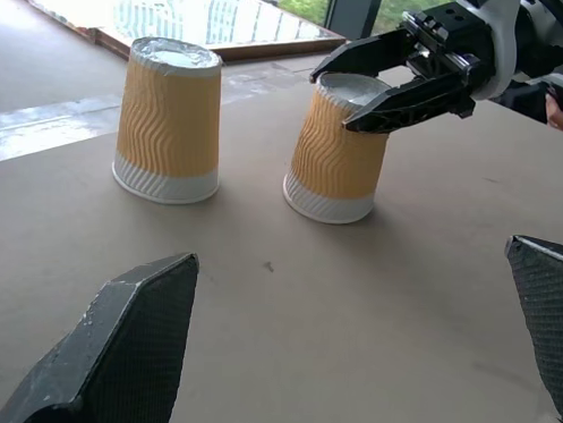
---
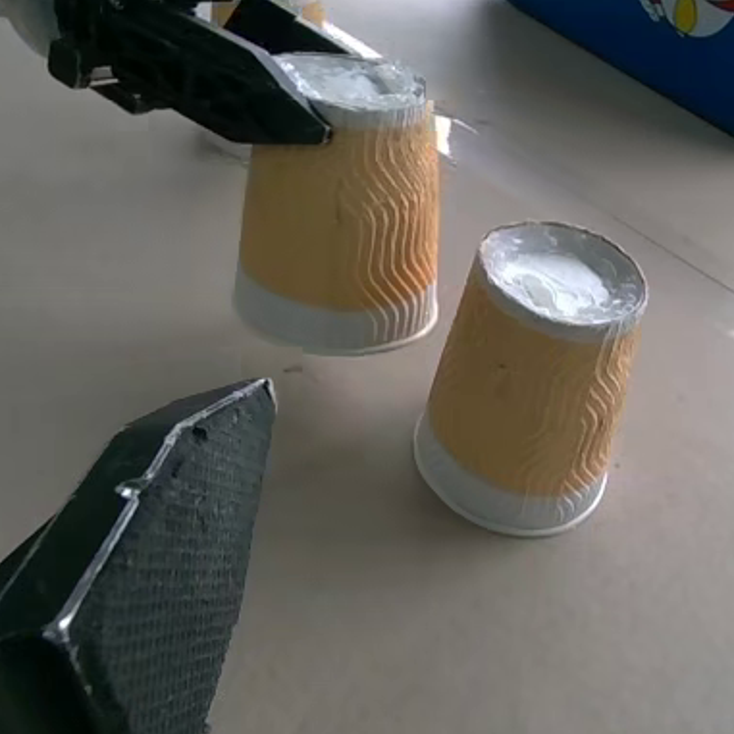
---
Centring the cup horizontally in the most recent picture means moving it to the left.
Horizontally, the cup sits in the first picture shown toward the left.
